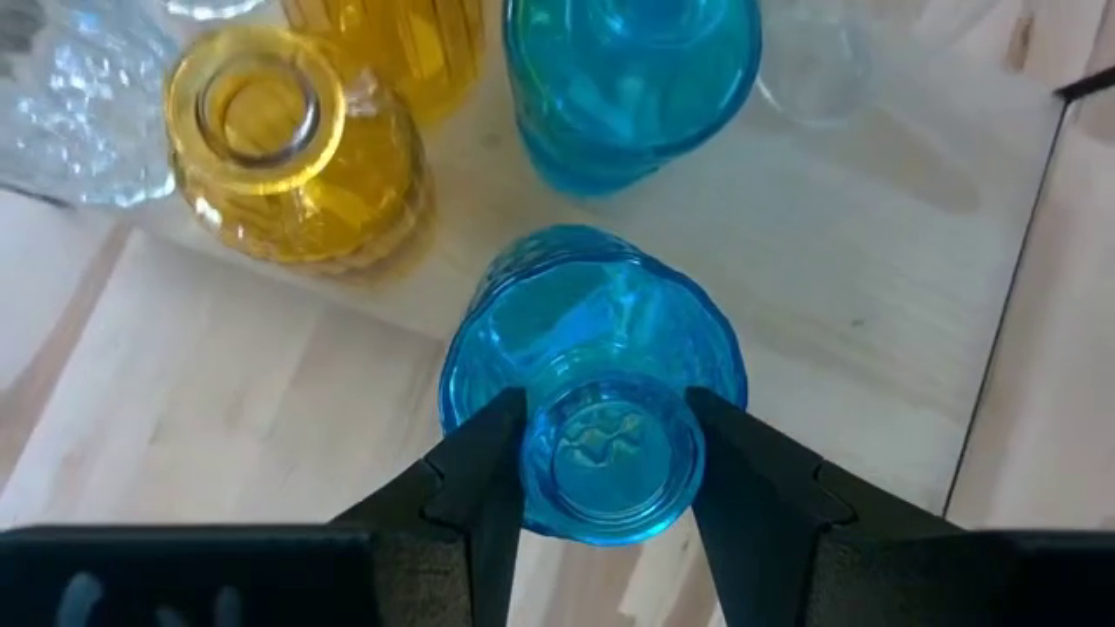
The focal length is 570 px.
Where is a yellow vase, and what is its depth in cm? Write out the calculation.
Position in the image: (297, 145)
Edge pixels: (174, 166), (416, 131)
Span in the image = √((416 - 174)² + (166 - 131)²) = 245 px
True span ≈ 5.4 cm
Distance = focal length × true span / span in the image = 570 × 5.4 / 245 = 12.6 cm
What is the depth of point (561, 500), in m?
0.09
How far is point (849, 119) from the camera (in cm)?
23.8
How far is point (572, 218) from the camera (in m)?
0.22
